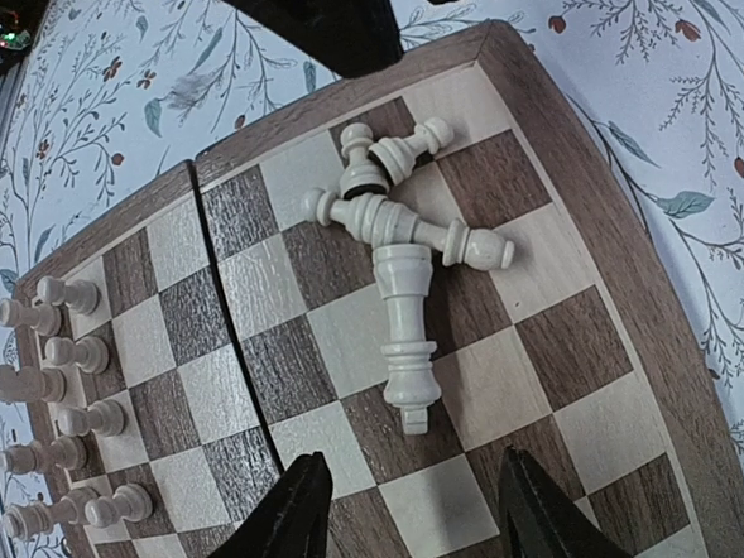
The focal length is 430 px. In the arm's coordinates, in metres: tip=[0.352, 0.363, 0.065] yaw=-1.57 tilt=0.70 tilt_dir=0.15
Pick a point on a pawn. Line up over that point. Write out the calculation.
Pawn: pixel (80, 296)
Going straight down, the gripper lands at: (425, 446)
Offset right in the picture ≈ -0.144 m
Offset up in the picture ≈ 0.049 m
Picture right, in the arm's axes = (cos(yaw), sin(yaw)) = (cos(-1.57), sin(-1.57)) = (0.001, -1.000)
Picture up, in the arm's axes = (-sin(yaw), cos(yaw)) = (1.000, 0.001)
Move = offset right * picture right + offset up * picture up = -0.144 * (0.001, -1.000) + 0.049 * (1.000, 0.001) = (0.049, 0.144) m
Goal = tip + move = (0.352, 0.363) + (0.049, 0.144) = (0.401, 0.507) m
Length of the move = sqrt(0.049^2 + 0.144^2) = 0.152 m
Lined up before the move (within 0.02 m)? 0.152 >= 0.02, so no
